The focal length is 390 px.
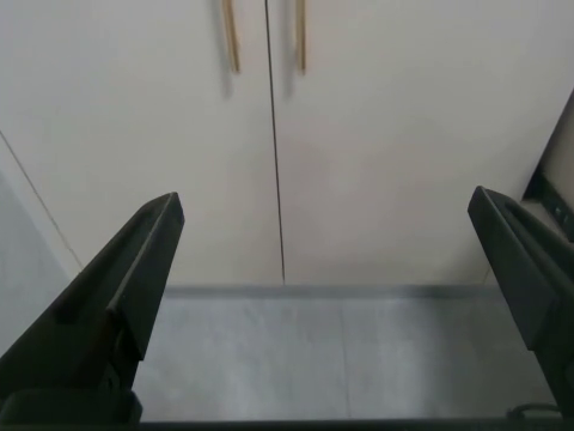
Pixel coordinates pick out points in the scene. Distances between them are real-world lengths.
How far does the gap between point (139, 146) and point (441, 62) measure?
43.7 centimetres

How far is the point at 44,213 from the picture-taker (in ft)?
2.166

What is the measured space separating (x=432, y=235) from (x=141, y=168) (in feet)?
1.645

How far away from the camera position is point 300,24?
43.3 centimetres

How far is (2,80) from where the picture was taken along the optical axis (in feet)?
1.689

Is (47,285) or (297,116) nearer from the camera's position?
(297,116)

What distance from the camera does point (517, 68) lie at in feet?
1.575

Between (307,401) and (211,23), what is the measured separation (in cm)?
64.0

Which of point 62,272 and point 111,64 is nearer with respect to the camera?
point 111,64

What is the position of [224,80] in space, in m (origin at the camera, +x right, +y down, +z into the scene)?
(-0.082, -0.177, 0.506)

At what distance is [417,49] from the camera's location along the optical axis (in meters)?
0.470

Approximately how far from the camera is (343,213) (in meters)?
0.646

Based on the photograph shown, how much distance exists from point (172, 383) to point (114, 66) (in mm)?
575

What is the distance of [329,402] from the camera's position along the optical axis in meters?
0.696

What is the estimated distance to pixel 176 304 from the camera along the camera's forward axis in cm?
86.5

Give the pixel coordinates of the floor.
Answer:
[312, 347]

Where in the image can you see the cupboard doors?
[397, 132]

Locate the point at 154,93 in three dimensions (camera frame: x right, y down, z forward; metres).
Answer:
(-0.178, -0.164, 0.521)
